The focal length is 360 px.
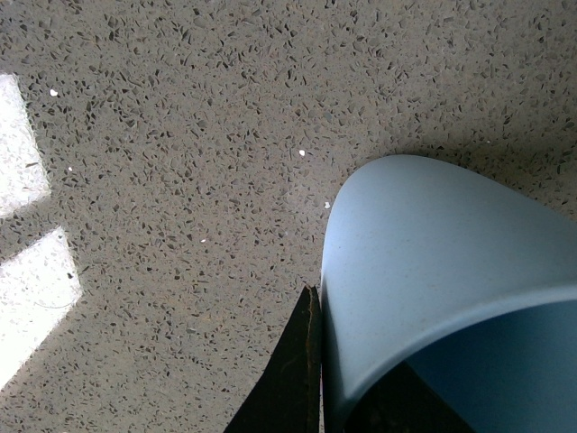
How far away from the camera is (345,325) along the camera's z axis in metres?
0.07

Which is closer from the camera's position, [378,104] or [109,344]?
[378,104]

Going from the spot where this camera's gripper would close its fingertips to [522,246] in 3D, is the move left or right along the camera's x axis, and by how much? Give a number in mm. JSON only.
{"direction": "right", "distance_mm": 34}

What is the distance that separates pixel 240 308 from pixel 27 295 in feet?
0.32

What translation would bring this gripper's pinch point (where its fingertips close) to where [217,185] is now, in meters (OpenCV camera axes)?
(-0.038, -0.036, 0.050)

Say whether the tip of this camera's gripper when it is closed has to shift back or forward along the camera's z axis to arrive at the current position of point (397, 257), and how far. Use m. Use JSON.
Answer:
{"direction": "back", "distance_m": 0.027}

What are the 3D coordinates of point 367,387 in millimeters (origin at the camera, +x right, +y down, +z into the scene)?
(14, 29, 63)

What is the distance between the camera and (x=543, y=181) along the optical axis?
16.3 centimetres

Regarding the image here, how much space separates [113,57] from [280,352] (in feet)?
0.41

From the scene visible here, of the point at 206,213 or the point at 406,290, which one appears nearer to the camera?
the point at 406,290

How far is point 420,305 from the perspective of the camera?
0.06 m

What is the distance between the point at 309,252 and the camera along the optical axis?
165 mm

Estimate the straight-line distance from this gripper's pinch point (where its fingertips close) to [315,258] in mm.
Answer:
65

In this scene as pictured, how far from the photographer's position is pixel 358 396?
0.06 m

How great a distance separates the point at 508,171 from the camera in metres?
0.16

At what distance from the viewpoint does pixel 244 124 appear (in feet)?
0.47

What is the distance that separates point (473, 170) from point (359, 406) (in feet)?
0.43

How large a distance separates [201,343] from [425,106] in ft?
0.49

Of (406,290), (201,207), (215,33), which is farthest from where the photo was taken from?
(201,207)

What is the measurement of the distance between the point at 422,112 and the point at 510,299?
0.11 meters

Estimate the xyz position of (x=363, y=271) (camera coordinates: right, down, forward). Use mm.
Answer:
(17, 11, 79)

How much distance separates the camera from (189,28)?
0.435 ft

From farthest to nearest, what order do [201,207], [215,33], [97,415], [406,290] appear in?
[97,415] → [201,207] → [215,33] → [406,290]

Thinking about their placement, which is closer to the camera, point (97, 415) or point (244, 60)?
point (244, 60)

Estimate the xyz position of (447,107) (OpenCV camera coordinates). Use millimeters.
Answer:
(67, -47, 149)

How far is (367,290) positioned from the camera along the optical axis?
7.3cm

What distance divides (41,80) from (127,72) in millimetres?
32
